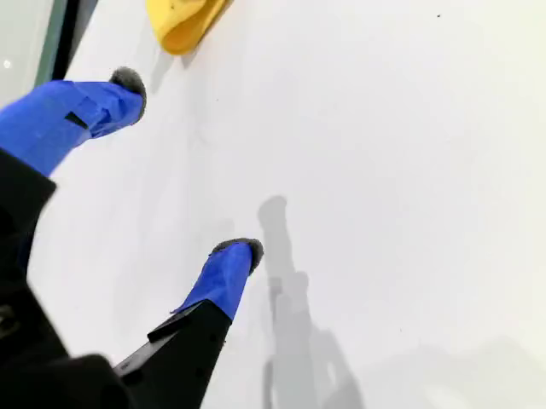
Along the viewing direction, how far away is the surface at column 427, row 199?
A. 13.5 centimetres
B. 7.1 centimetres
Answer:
A.
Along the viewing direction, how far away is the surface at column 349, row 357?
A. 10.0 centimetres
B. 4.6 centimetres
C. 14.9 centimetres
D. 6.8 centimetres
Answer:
C.
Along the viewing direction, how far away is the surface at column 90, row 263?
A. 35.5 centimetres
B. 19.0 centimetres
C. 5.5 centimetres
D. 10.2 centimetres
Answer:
A.
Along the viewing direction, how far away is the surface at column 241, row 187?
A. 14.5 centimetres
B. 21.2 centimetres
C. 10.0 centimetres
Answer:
B.
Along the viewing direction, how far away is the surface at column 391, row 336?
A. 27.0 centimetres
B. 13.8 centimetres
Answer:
B.
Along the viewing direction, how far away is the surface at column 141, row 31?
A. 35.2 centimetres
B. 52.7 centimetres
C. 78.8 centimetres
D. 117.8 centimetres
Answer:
A.
